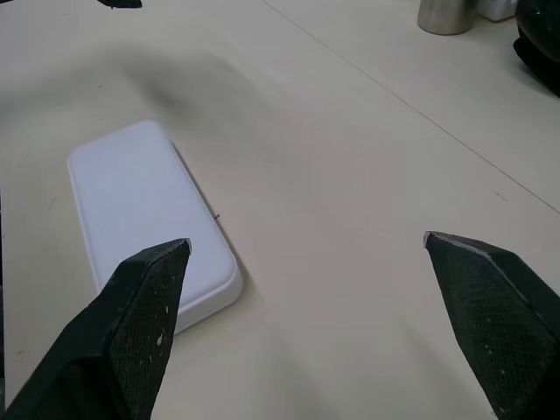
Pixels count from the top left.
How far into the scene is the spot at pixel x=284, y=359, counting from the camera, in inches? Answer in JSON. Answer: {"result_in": 8.3}
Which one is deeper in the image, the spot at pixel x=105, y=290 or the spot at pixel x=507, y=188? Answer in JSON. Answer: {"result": "spot at pixel x=507, y=188"}
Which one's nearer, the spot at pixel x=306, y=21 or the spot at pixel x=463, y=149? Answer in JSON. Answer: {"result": "spot at pixel x=463, y=149"}
